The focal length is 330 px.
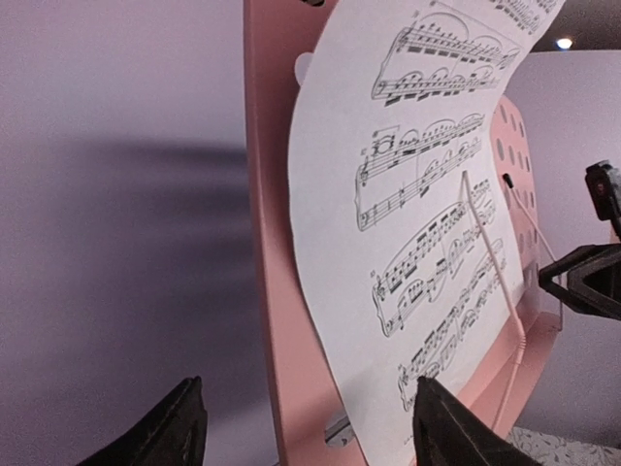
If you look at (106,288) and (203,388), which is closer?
(106,288)

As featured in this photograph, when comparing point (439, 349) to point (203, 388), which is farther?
point (203, 388)

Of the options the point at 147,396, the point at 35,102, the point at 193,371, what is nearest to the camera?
the point at 35,102

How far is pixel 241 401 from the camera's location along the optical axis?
1.756 feet

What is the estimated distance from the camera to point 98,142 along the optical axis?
0.344m

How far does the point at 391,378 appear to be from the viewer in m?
0.125

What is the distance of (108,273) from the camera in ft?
1.201

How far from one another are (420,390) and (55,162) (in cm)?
41.8

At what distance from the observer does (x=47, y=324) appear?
306mm

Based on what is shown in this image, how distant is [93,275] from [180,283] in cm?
12.8

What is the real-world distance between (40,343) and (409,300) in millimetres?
421

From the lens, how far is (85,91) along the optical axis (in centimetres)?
32.2

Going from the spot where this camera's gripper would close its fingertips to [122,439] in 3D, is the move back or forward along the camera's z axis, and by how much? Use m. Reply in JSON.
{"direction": "back", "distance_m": 0.037}

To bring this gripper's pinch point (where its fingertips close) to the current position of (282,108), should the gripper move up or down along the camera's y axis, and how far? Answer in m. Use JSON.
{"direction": "up", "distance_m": 0.085}

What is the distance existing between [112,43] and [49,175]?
18.7cm

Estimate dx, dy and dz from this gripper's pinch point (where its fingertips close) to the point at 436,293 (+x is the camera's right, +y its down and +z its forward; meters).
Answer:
(0.063, -0.020, 0.059)

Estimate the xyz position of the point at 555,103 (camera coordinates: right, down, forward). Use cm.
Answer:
(57.2, -29.0, 57.8)

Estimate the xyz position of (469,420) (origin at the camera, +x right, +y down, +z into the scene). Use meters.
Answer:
(0.039, 0.046, 0.064)

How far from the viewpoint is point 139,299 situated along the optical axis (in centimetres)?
39.8

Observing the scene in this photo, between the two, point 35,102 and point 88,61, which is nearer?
point 35,102

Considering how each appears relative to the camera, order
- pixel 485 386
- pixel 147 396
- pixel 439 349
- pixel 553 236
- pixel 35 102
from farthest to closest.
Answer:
pixel 553 236 → pixel 147 396 → pixel 35 102 → pixel 485 386 → pixel 439 349

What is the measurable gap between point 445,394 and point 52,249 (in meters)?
0.415

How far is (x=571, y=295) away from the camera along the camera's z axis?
22.6 cm

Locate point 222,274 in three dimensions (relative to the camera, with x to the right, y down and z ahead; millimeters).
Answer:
(-131, 70, 495)

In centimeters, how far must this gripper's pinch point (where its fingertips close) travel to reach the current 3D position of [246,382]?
51.1

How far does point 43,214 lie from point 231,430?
47.5 cm

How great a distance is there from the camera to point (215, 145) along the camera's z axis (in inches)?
18.40
